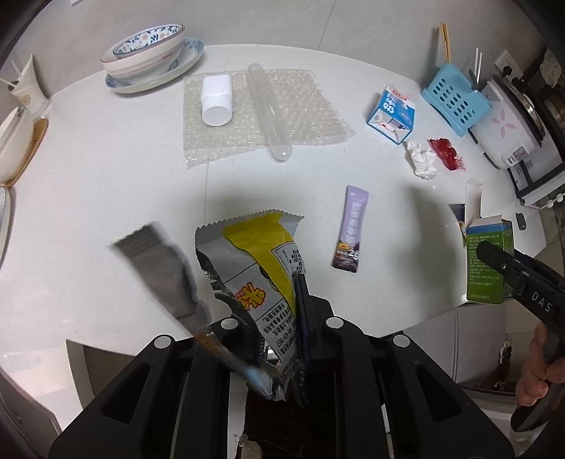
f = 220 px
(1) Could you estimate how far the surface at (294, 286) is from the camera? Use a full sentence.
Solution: The estimated depth of the surface at (294, 286) from the camera is 0.099m.
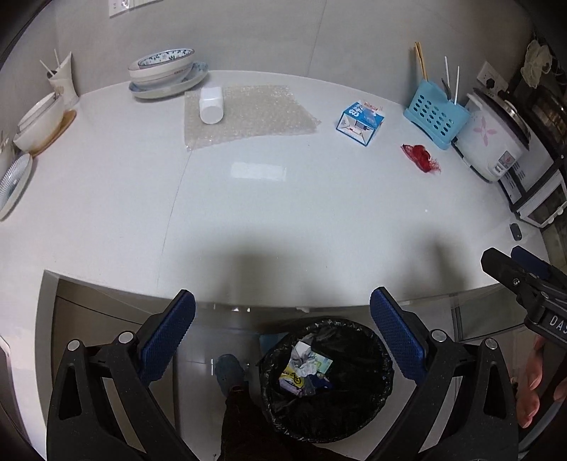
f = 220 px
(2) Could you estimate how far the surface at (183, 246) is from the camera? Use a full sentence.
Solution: The estimated depth of the surface at (183, 246) from the camera is 0.212m.
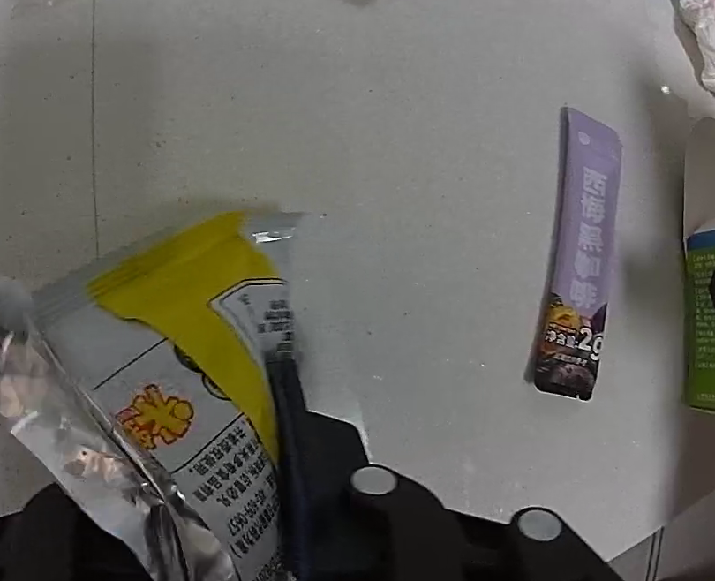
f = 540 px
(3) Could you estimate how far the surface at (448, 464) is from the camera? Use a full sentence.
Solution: The estimated depth of the surface at (448, 464) from the camera is 0.157m.
